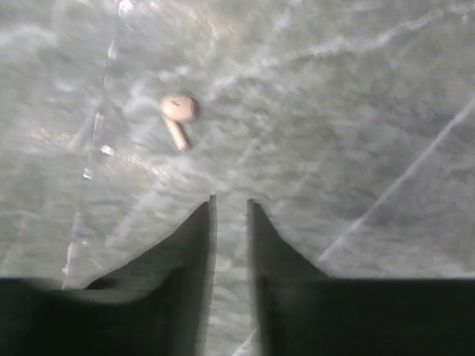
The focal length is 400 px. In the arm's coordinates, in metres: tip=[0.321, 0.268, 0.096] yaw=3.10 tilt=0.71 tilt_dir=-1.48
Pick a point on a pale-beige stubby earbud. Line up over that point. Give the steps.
Pale-beige stubby earbud: at (177, 109)
Where the gripper would land: (253, 170)
Error right in the image ≈ -0.040 m
Error up in the image ≈ 0.034 m
Image right, in the arm's axes = (cos(yaw), sin(yaw)) = (cos(3.10), sin(3.10)) = (-0.999, 0.042)
Image up, in the arm's axes = (-sin(yaw), cos(yaw)) = (-0.042, -0.999)
Move = error right * image right + error up * image up = -0.040 * (-0.999, 0.042) + 0.034 * (-0.042, -0.999) = (0.039, -0.036) m
Target = tip + move = (0.321, 0.268) + (0.039, -0.036) = (0.360, 0.232) m
Length of the move = sqrt(0.039^2 + (-0.036)^2) = 0.053 m
Lined up already (within 0.02 m)? 0.053 >= 0.02, so no
